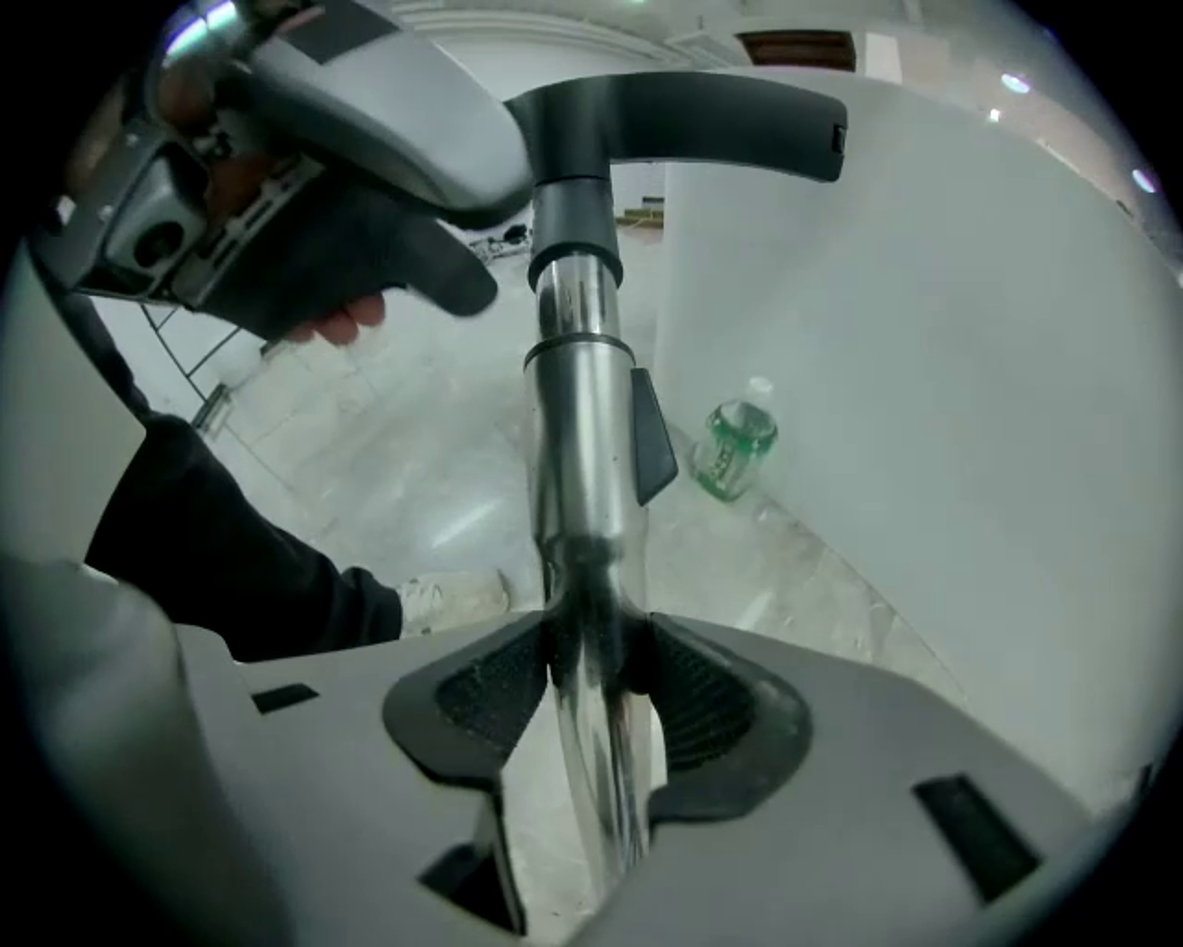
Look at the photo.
Do you know how wide the green bottle is?
[A] 2 inches
[B] 4 inches
[C] 8 inches
B

camera to the green bottle distance pls
[A] 14 inches
[B] 9 inches
A

